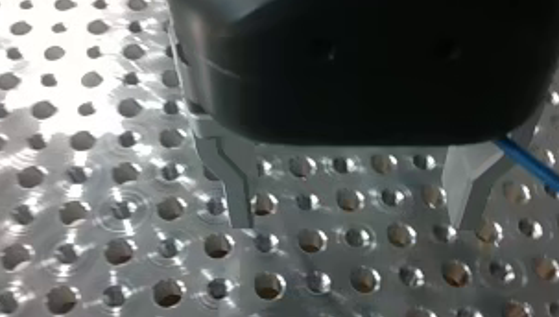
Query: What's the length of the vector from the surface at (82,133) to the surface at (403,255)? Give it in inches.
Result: 4.5in
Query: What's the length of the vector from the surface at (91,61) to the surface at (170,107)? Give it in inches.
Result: 1.5in
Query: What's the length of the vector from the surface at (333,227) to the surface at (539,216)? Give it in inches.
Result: 2.7in
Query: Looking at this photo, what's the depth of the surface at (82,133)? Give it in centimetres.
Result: 19.4cm
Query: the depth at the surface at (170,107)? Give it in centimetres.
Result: 20.3cm
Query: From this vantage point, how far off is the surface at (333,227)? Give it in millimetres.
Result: 175mm
